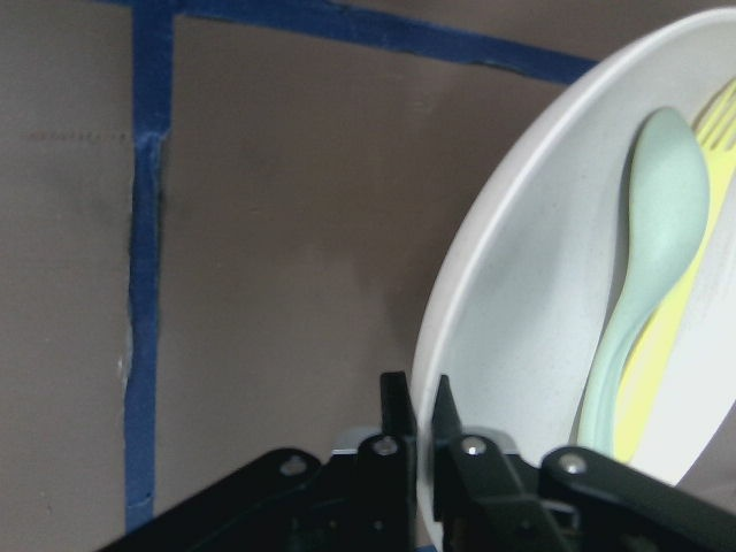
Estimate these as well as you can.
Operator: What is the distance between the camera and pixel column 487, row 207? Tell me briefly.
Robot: Somewhere near 12.3 cm.
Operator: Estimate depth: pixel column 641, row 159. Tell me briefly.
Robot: About 16.0 cm from the camera.
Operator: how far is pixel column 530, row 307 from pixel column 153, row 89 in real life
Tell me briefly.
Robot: Straight line: 12.6 cm.
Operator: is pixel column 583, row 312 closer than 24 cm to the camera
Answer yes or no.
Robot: yes
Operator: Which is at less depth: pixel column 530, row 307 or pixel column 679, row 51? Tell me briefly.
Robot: Going with pixel column 679, row 51.
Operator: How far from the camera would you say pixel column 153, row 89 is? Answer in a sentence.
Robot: Its depth is about 14.6 cm.
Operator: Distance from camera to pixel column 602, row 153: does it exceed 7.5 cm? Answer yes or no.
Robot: yes
